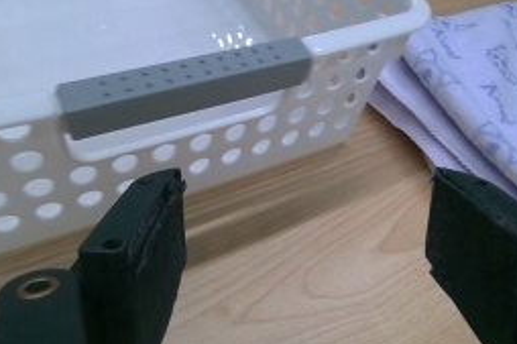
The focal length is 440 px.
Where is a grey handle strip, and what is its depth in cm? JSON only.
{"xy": [125, 98], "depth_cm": 12.1}
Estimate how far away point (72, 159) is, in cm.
14.6
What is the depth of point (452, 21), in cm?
28.7
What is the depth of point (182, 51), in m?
0.27
